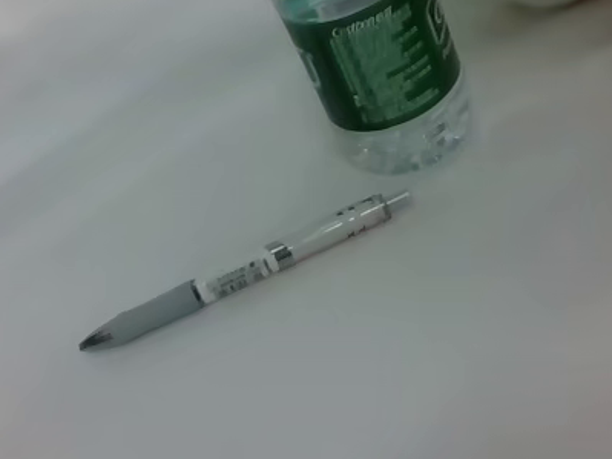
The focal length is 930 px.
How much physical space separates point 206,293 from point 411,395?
0.103 m

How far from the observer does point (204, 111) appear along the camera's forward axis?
1.616 ft

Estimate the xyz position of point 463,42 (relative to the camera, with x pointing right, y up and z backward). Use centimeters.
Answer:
(7.6, 9.0, -44.5)

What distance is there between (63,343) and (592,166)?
228 mm

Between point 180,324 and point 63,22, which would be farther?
point 63,22

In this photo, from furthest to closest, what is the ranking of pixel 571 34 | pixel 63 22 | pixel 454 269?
pixel 63 22 > pixel 571 34 > pixel 454 269

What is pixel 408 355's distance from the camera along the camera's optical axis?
1.057ft

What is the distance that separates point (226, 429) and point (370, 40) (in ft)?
0.492

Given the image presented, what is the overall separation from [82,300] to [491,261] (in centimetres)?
18.5

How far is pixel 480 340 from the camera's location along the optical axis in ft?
1.034

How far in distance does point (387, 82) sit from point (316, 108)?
0.103 meters

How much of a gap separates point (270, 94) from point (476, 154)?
13.6 centimetres

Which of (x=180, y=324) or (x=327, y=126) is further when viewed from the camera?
(x=327, y=126)

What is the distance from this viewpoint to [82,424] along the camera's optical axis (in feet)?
1.180

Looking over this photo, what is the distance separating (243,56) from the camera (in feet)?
1.703

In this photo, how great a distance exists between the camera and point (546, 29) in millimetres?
426

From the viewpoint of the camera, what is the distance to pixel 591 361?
0.963ft

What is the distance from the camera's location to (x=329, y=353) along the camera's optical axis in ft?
1.105

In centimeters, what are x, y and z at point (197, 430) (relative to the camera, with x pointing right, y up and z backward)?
(-3.9, -7.2, -33.5)

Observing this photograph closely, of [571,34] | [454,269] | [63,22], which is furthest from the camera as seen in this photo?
[63,22]

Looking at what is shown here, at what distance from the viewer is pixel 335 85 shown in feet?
1.183

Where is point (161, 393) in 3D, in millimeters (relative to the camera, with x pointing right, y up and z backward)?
(-55, -62, -355)

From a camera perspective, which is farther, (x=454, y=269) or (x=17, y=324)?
(x=17, y=324)
